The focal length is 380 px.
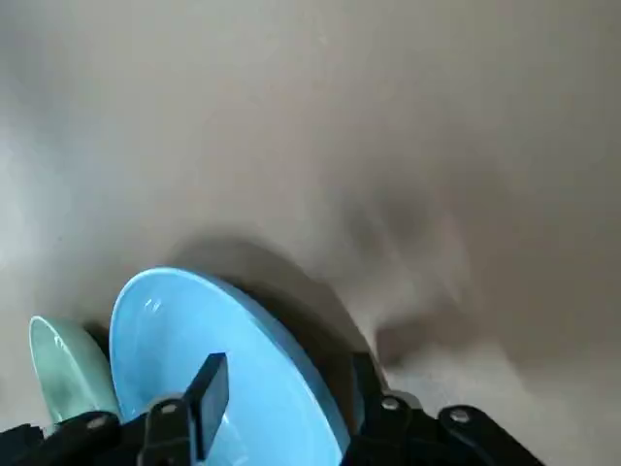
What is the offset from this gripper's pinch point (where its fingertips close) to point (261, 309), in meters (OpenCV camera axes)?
(-0.014, -0.022, 0.011)

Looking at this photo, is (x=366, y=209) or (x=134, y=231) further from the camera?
(x=134, y=231)

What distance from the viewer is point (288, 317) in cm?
18.3

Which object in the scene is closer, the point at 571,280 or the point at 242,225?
the point at 571,280

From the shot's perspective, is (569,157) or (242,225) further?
(242,225)

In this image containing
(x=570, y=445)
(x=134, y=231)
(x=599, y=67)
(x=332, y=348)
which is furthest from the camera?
(x=134, y=231)

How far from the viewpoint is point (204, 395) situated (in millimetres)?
116

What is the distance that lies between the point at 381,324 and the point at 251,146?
9.8 centimetres

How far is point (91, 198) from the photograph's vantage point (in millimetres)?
277

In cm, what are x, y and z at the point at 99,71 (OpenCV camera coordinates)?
(-13.4, -10.3, 23.5)

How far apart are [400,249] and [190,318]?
0.452 ft

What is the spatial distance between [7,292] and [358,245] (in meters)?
0.503

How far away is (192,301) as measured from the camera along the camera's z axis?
0.701ft

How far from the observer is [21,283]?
0.417m

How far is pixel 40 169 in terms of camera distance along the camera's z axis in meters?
0.322

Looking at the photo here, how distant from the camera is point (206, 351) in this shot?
0.713ft

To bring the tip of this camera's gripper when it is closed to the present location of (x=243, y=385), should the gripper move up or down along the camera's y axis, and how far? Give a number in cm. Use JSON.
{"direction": "down", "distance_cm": 2.8}

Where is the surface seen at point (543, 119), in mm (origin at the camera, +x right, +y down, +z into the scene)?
(66, -33, 106)

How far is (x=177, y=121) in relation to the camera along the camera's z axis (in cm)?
20.1

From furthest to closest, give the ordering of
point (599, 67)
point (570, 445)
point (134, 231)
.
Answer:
point (134, 231), point (570, 445), point (599, 67)

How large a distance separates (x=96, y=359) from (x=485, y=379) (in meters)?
0.286

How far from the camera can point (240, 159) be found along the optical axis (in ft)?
0.589

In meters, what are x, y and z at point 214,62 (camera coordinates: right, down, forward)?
(-0.046, -0.081, 0.176)

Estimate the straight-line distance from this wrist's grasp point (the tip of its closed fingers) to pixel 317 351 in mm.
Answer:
23

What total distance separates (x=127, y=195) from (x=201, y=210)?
7.5 centimetres

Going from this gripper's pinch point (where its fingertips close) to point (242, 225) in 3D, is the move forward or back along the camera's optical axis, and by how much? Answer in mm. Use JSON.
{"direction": "forward", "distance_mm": 33}

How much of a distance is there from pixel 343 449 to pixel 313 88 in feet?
0.463
